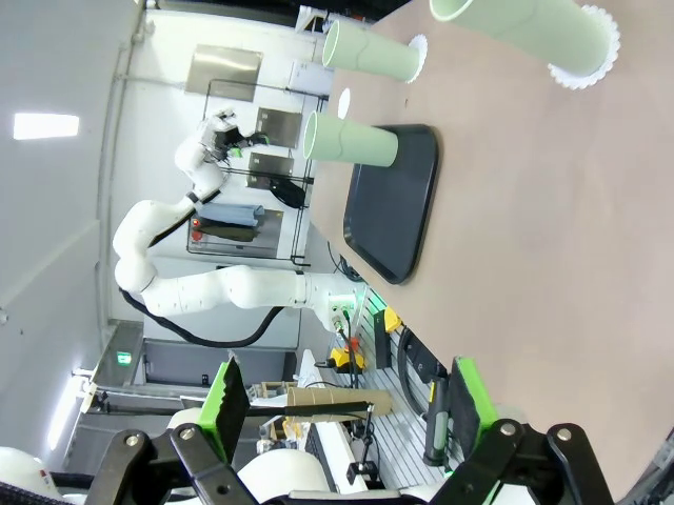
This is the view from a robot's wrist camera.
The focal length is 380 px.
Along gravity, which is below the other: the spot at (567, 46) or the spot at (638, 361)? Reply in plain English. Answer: The spot at (638, 361) is lower.
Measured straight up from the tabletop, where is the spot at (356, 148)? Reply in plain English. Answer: It's 3.2 in up.
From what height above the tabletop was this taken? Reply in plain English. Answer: The camera is at 11.9 in.
